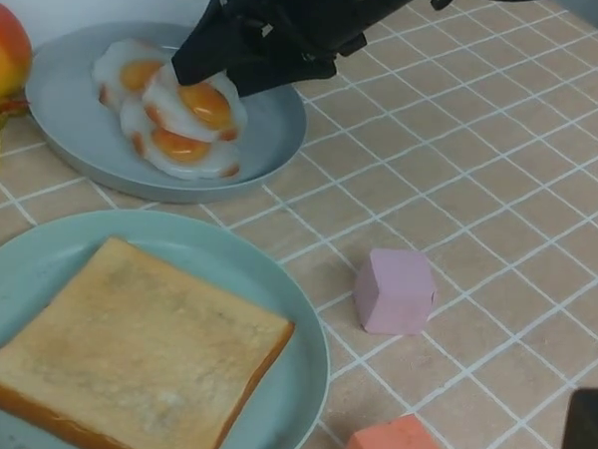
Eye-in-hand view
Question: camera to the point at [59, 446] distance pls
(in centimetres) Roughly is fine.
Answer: 40 centimetres

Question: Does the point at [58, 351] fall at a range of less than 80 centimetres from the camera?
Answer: yes

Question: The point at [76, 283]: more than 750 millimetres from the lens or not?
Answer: no

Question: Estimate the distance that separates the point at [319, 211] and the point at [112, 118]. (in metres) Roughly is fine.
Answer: 0.15 metres

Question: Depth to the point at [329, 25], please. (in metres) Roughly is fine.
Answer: 0.52 metres

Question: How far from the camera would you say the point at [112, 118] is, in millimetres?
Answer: 580 millimetres

